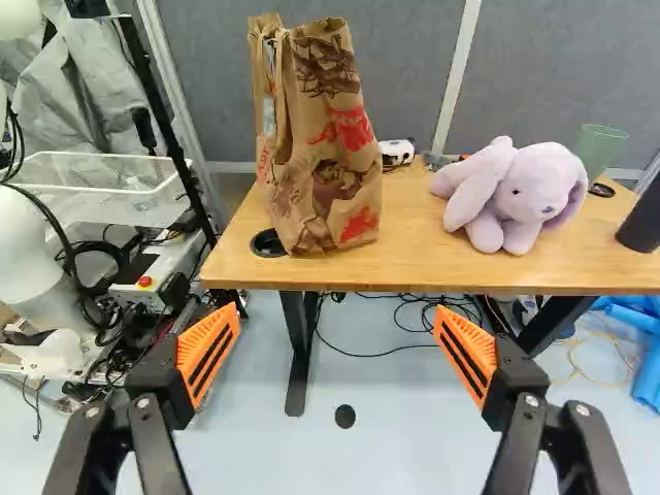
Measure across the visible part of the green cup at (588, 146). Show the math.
Real size ≈ 8.5 cm
Edges: (577, 138), (610, 161)
Size in pixels = √((610 − 577)² + (161 − 138)²) = 40 px
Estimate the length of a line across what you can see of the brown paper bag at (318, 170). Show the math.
Real size ≈ 29.5 cm
Edges: (310, 23), (323, 252)
Size in pixels = √((323 − 310)² + (252 − 23)²) = 229 px
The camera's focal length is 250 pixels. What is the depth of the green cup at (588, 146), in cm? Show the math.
Depth = focal length × real size ÷ size in pixels = 250 × 8.5 ÷ 40 = 53.1 cm
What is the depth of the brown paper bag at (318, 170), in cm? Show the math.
Depth = focal length × real size ÷ size in pixels = 250 × 29.5 ÷ 229 = 32.2 cm
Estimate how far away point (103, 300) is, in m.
0.673
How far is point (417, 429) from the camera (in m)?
0.827
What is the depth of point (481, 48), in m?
0.698
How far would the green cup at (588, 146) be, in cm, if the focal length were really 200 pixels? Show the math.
Depth = focal length × real size ÷ size in pixels = 200 × 8.5 ÷ 40 = 42.5 cm
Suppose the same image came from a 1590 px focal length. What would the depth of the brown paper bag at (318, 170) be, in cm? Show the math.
Depth = focal length × real size ÷ size in pixels = 1590 × 29.5 ÷ 229 = 204.8 cm
